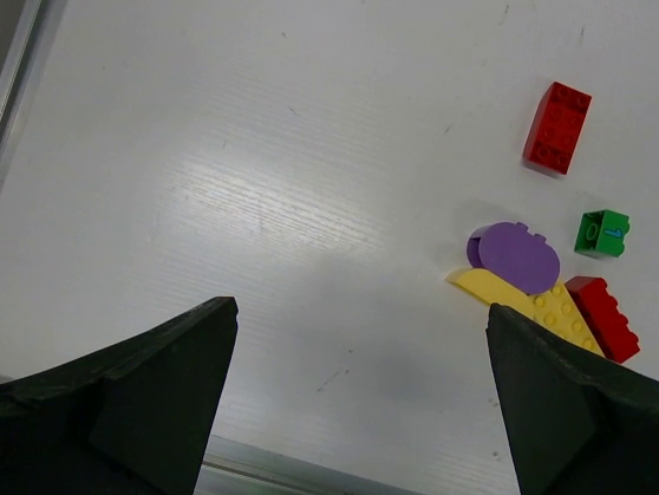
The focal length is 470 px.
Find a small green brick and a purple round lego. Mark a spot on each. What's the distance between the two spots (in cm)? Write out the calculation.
Small green brick: at (605, 228), depth ≈ 33.5 cm
Purple round lego: at (515, 254), depth ≈ 32.7 cm
Gap in the image plane ≈ 7.0 cm
Depth gap = 33.5 - 32.7 = 0.8 cm
Straight-line distance = √(gap in the image plane² + depth gap²) = √(7.0² + 0.8²) = 7.0 cm
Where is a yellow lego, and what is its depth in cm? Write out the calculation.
Position in the image: (481, 284)
Opposite edges: (459, 271), (533, 315)
Apparent size = √((533 - 459)² + (315 - 271)²) = 86 px
Real size ≈ 6.2 cm
Depth = focal length · real size / apparent size = 470 · 6.2 / 86 = 33.9 cm
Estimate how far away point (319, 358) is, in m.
0.344
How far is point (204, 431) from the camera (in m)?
0.125
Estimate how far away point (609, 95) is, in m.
0.367
